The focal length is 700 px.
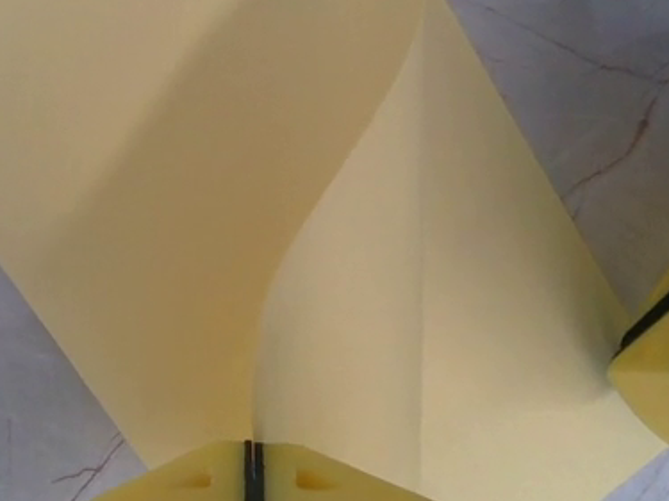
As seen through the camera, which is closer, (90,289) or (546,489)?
(90,289)

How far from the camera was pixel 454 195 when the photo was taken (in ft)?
0.455

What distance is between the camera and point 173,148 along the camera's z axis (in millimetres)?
121

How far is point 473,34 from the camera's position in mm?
137

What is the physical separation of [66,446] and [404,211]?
0.075 m

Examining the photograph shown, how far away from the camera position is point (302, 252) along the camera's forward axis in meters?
0.130

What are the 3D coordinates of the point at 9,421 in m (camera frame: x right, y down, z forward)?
(-0.056, 0.030, 0.116)

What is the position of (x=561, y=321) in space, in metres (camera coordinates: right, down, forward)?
(0.045, 0.014, 0.148)

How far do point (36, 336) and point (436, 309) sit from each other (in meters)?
0.074

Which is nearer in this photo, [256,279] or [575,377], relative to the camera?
[256,279]

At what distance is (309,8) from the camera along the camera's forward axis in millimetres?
127

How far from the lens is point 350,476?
8.1 cm

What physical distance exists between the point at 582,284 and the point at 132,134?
94 millimetres

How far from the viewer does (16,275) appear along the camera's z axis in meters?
0.114

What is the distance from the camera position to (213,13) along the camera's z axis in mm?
121

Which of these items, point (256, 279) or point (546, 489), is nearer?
point (256, 279)

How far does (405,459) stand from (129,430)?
2.10 inches

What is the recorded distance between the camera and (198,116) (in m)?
0.122

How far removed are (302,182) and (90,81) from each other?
0.042 meters

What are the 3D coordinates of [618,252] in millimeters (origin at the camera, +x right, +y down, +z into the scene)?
(58, 0, 151)
